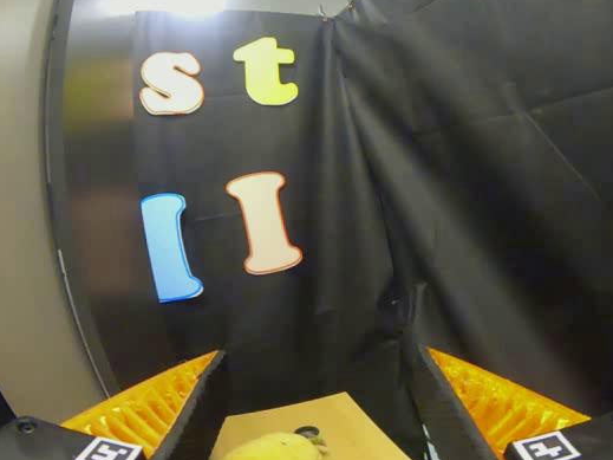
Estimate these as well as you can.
Q1. Can you tell how far pixel (145, 173) is from the camera? Answer in centimeters. Tell me briefly.
A1. Looks like 87.9 centimeters.

Q2. is the black cloth wall at (602, 179) closer than 20 centimeters to the camera
(Y/N)
A2. N

Q3. Measure how far the black cloth wall at (602, 179) and pixel (437, 98) are from each other. Answer in centimeters. Tell me briefly.
A3. It's about 45.4 centimeters.

Q4. Of pixel (202, 140) and pixel (302, 83), which one is farther from the camera? Tell me briefly.
A4. Pixel (302, 83), by depth.

Q5. Compute the depth of pixel (410, 128) in camera coordinates. Answer in centimeters. Tell me briefly.
A5. It's 89.9 centimeters away.

Q6. What's the camera's distance to pixel (430, 160)? Answer in centimeters. Tell me briefly.
A6. It's roughly 84.9 centimeters from the lens.

Q7. Can you tell how far pixel (437, 98) is from the camera? Answer in centimeters. Tell me briefly.
A7. Approximately 79.1 centimeters.

Q8. What is the distance between the camera and pixel (78, 33)? Answer in centimeters. Tell me briefly.
A8. Roughly 27.8 centimeters from the viewpoint.

